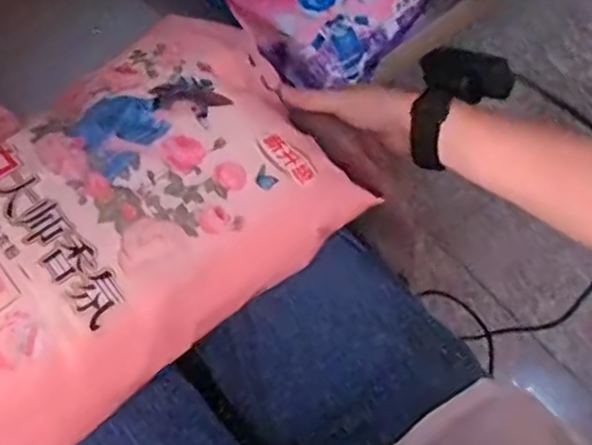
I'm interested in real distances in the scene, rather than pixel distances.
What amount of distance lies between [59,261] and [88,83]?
0.537 ft

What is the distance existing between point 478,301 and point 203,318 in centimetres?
59.3

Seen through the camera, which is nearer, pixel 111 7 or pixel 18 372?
pixel 18 372

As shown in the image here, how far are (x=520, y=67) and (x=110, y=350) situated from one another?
72.7 cm

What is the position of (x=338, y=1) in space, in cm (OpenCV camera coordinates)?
(5.2, -27.4, 80.9)

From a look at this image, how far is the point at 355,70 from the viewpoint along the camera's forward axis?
31.44 inches

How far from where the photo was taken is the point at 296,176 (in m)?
0.475

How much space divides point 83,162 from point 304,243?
164 mm

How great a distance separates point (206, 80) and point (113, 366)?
0.222m

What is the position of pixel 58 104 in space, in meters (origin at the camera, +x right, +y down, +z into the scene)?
(-0.184, -0.091, 0.491)

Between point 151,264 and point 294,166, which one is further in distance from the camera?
point 294,166

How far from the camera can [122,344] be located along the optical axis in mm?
408

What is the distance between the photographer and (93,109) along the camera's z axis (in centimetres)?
47.2

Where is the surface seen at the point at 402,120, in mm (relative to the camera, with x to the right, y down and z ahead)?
(83, -81, 525)

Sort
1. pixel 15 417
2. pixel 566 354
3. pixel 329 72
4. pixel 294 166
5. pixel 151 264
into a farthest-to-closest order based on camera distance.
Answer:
pixel 566 354, pixel 329 72, pixel 294 166, pixel 151 264, pixel 15 417

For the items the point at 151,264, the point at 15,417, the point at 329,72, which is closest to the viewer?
the point at 15,417

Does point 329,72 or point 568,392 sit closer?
point 329,72

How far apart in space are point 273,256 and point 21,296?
0.544 feet

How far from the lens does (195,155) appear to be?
1.510 ft

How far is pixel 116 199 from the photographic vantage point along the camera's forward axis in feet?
1.418

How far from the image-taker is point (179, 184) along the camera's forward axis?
0.448m

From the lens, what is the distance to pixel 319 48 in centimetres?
79.1

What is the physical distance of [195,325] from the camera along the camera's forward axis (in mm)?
432
